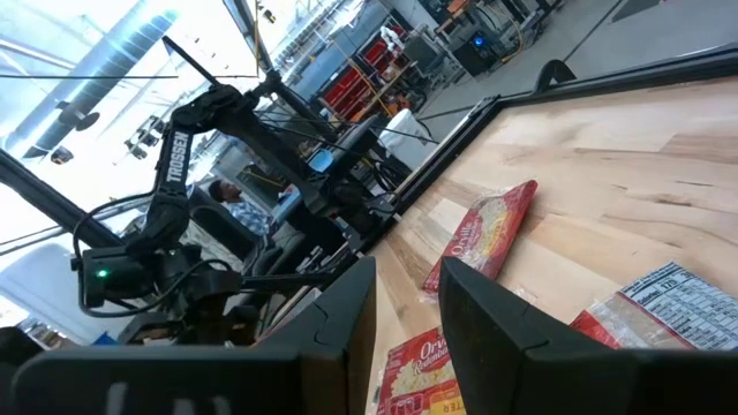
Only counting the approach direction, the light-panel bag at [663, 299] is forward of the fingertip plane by 10 cm.
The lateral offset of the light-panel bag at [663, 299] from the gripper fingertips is 18 cm to the right.
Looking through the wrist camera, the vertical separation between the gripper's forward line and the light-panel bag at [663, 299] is 8 cm down.
